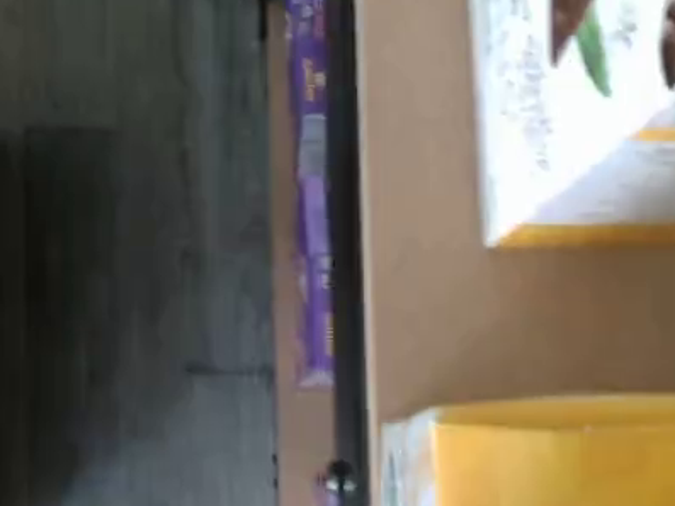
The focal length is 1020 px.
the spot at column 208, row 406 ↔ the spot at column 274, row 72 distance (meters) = 0.321
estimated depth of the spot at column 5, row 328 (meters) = 0.953
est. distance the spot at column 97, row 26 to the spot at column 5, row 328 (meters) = 0.309
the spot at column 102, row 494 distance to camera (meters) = 0.932
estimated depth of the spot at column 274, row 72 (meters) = 0.971
